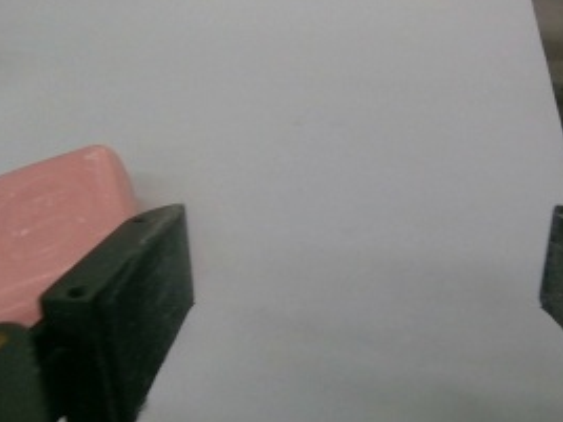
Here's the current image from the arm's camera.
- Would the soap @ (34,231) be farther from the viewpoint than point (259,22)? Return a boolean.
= False
